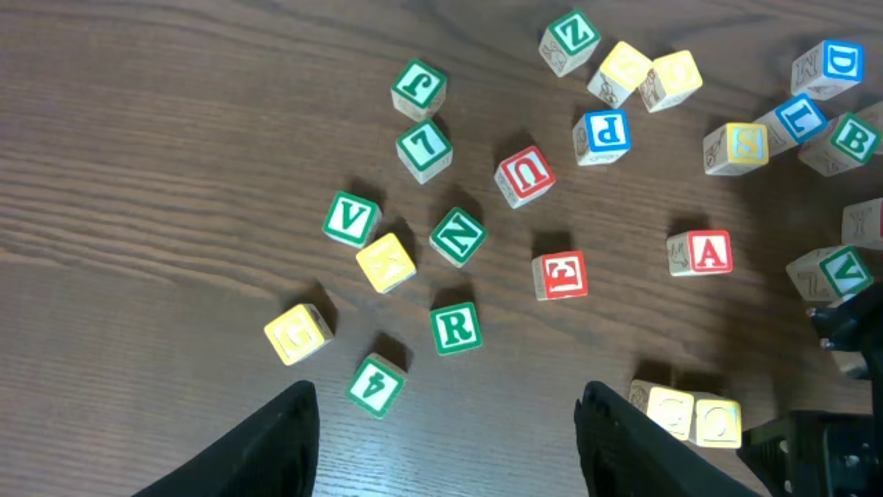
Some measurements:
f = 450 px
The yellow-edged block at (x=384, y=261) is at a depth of 30.0cm.
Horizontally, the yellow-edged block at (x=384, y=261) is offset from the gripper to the left.
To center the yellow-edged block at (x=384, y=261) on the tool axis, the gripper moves 4.0cm left and 6.7cm down.
